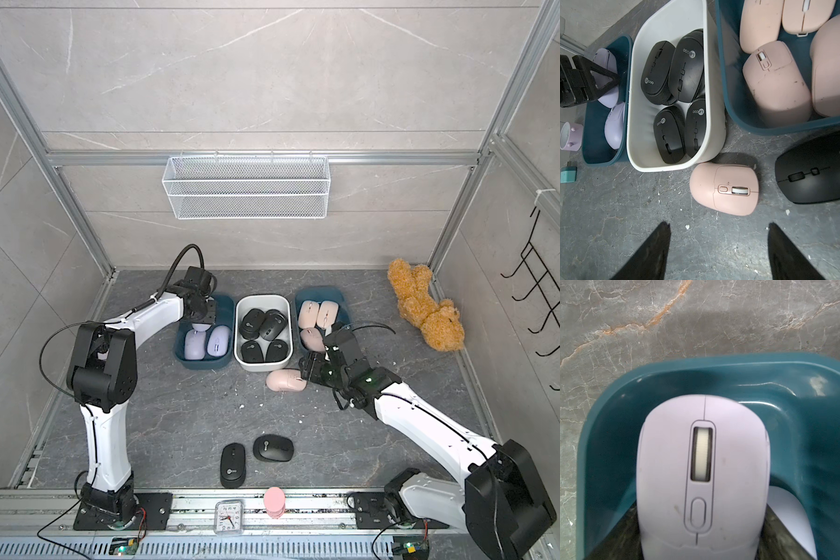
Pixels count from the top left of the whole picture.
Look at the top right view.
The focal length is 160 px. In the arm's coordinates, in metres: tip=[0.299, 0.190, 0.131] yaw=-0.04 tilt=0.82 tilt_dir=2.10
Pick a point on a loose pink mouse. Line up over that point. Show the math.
Loose pink mouse: at (725, 188)
Where the gripper would land: (768, 201)
Error right in the picture: about -0.044 m
Error up in the picture: about 0.015 m
Picture right, in the arm's axes = (cos(yaw), sin(yaw)) = (cos(-0.04), sin(-0.04)) = (0.999, -0.040)
Picture up, in the arm's axes = (-sin(yaw), cos(yaw)) = (0.040, 0.999)
Move = error right * picture right + error up * picture up = -0.044 * (0.999, -0.040) + 0.015 * (0.040, 0.999) = (-0.043, 0.017) m
Target = tip + move = (0.299, 0.190) + (-0.043, 0.017) = (0.256, 0.207) m
Distance to move = sqrt((-0.043)^2 + 0.017^2) = 0.046 m
Lined up before moving (within 0.02 m)? 0.046 >= 0.02, so no
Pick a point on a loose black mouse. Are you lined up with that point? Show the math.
Loose black mouse: at (829, 169)
Where the gripper would land: (768, 201)
Error right in the picture: about 0.066 m
Error up in the picture: about 0.037 m
Picture right, in the arm's axes = (cos(yaw), sin(yaw)) = (cos(-0.04), sin(-0.04)) = (0.999, -0.040)
Picture up, in the arm's axes = (-sin(yaw), cos(yaw)) = (0.040, 0.999)
Move = error right * picture right + error up * picture up = 0.066 * (0.999, -0.040) + 0.037 * (0.040, 0.999) = (0.067, 0.034) m
Target = tip + move = (0.299, 0.190) + (0.067, 0.034) = (0.366, 0.224) m
Distance to move = sqrt(0.067^2 + 0.034^2) = 0.075 m
Lined up (within 0.02 m)? 0.075 >= 0.02, so no
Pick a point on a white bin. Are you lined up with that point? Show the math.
White bin: at (635, 121)
Where the gripper would land: (768, 201)
Error right in the picture: about -0.201 m
Error up in the picture: about 0.111 m
Picture right, in the arm's axes = (cos(yaw), sin(yaw)) = (cos(-0.04), sin(-0.04)) = (0.999, -0.040)
Picture up, in the arm's axes = (-sin(yaw), cos(yaw)) = (0.040, 0.999)
Move = error right * picture right + error up * picture up = -0.201 * (0.999, -0.040) + 0.111 * (0.040, 0.999) = (-0.196, 0.119) m
Target = tip + move = (0.299, 0.190) + (-0.196, 0.119) = (0.103, 0.309) m
Distance to move = sqrt((-0.196)^2 + 0.119^2) = 0.229 m
Lined up (within 0.02 m)? 0.229 >= 0.02, so no
